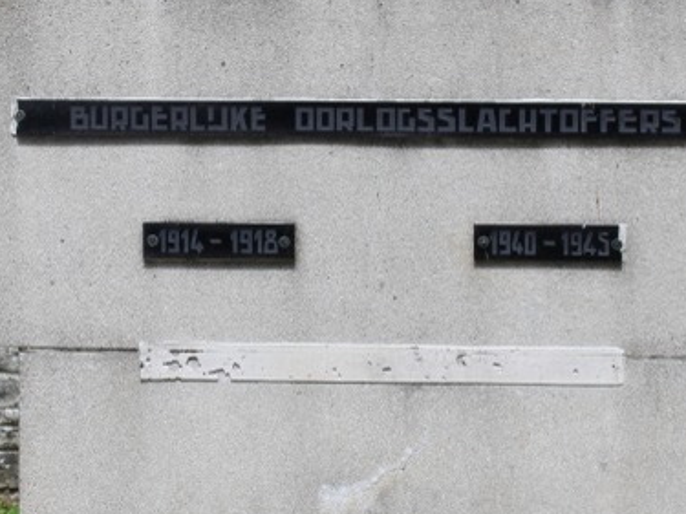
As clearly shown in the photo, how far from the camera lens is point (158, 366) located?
5861 millimetres

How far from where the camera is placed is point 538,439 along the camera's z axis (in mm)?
5905

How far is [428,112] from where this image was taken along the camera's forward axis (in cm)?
583

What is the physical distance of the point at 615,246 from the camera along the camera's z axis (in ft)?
19.2

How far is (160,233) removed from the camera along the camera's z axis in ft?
19.1

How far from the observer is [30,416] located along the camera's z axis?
5866 millimetres

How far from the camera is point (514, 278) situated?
588 cm

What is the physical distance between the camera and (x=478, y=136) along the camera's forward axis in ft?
19.2
